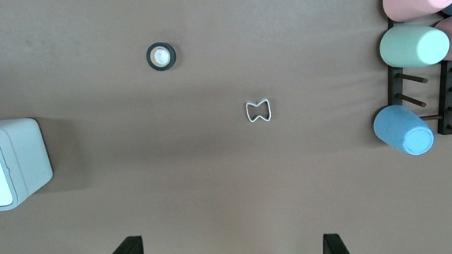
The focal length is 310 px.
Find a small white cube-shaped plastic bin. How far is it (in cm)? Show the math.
Position in the image: (25, 166)
Edges: (26, 118), (26, 198)
Size in the image = 198 - 118 = 80 px
Real size: about 15.0 cm
Depth = focal length * real size / size in the image = 310 * 15.0 / 80 = 58.1 cm
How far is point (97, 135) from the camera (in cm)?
63.4
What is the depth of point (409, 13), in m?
0.512
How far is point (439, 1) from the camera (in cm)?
45.5
